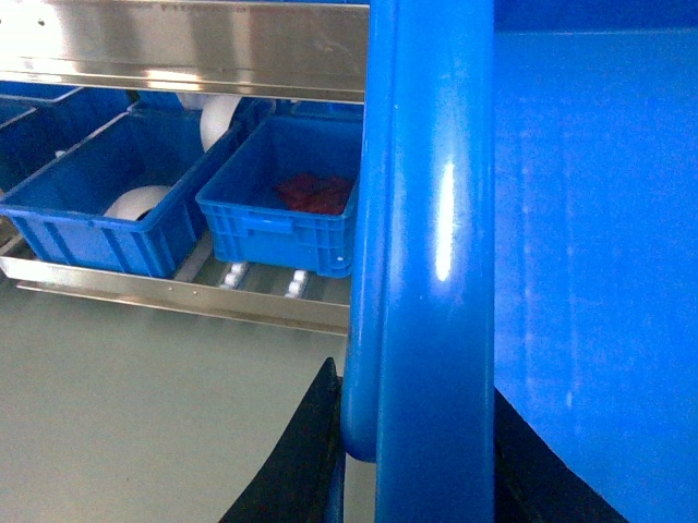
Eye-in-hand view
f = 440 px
Of the two, the surface at [548, 275] and the surface at [277, 151], the farther is the surface at [277, 151].
The estimated depth of the surface at [278, 157] from the camera is 118.5 cm.
The camera sees the surface at [654, 320] at a depth of 21.2 cm.
The real-world distance between the surface at [442, 179] and the surface at [290, 462] is approximately 5.0 cm.
In camera coordinates, the surface at [165, 267] has a depth of 91.1 cm.
The z-distance from the camera to the surface at [290, 462] is 6.7 cm.
The depth of the surface at [442, 179] is 6.9 cm.
